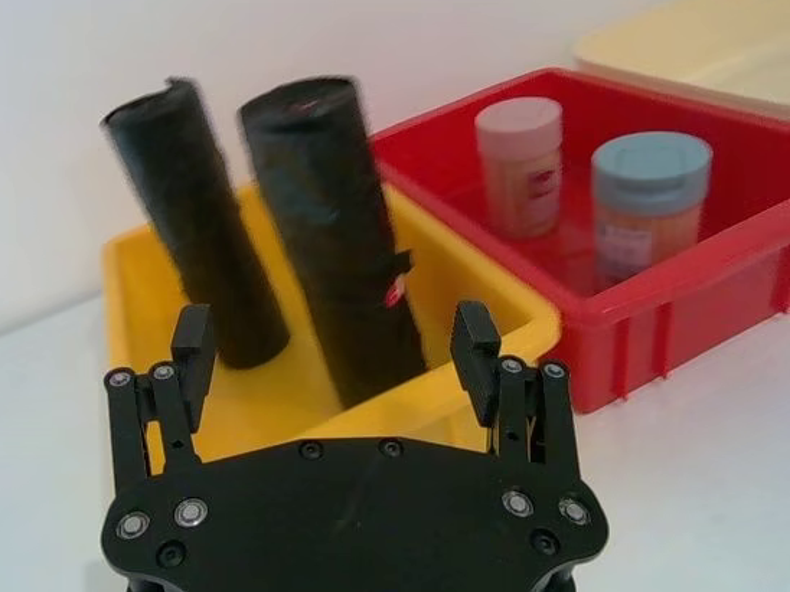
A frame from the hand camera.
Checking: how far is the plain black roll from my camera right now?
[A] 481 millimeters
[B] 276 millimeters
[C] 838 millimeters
[B] 276 millimeters
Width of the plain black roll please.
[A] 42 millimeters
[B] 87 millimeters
[A] 42 millimeters
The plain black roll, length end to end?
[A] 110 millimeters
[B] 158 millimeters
[B] 158 millimeters
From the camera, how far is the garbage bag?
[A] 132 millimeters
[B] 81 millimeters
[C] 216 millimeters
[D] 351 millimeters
[C] 216 millimeters
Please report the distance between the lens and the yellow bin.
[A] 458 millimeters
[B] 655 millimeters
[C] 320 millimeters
[C] 320 millimeters
